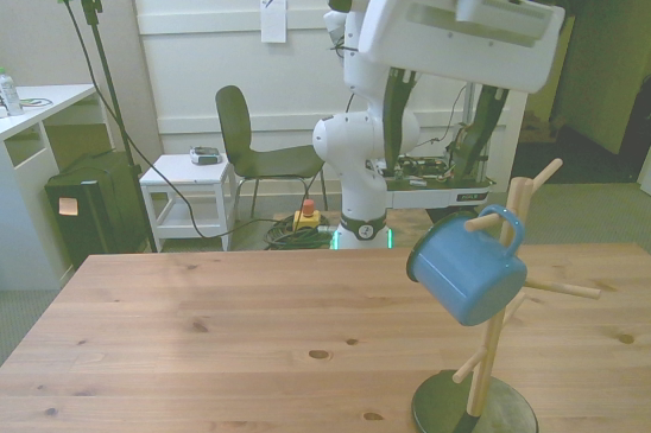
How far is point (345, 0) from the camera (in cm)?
82.3
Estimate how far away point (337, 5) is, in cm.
83.8
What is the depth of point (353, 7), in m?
0.847
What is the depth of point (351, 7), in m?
0.846
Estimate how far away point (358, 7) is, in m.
0.848
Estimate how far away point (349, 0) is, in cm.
82.5
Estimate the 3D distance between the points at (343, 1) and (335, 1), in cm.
1.5
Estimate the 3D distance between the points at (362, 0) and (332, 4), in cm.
5.6
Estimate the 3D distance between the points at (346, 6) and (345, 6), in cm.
0.2
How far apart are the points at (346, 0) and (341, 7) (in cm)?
2.3
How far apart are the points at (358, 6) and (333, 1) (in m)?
0.048
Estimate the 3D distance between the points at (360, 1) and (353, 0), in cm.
1.3
